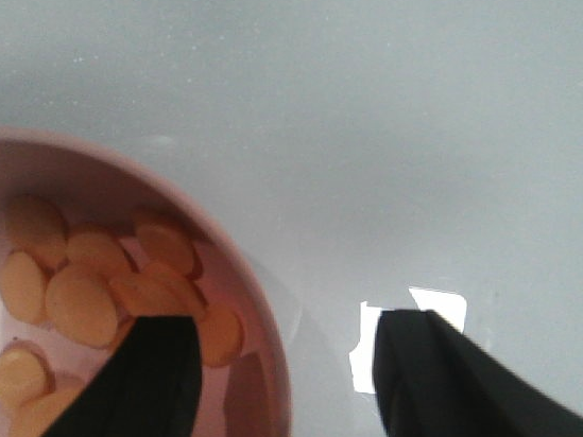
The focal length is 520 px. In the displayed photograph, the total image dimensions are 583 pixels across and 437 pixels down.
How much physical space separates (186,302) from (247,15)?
0.312 feet

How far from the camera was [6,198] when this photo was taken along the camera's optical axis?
0.483 feet

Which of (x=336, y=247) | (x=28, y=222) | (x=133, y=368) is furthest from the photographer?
(x=336, y=247)

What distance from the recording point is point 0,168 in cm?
13.2

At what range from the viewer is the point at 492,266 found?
7.07 inches

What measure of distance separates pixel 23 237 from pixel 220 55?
0.279ft

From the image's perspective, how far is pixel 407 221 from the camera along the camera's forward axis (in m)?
0.18

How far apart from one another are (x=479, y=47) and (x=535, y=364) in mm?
108

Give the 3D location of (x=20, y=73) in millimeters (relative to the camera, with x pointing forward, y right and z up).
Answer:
(169, -89, 48)

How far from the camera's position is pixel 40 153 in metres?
0.13

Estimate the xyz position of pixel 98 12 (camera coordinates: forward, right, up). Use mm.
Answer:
(168, -63, 67)

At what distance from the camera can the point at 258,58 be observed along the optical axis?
172mm

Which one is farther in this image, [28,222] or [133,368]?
[28,222]

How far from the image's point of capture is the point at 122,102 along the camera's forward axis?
0.560ft

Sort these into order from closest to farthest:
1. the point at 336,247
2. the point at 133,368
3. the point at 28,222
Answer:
1. the point at 133,368
2. the point at 28,222
3. the point at 336,247

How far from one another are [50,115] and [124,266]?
57 mm

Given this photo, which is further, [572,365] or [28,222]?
[572,365]

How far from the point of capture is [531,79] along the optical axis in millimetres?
172

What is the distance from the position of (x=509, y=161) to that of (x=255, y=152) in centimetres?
8.4

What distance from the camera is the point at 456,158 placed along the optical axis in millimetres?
176

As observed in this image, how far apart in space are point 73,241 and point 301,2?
4.18 inches

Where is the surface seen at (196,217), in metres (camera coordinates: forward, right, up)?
(0.162, -0.029, 0.000)

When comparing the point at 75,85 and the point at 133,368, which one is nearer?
the point at 133,368
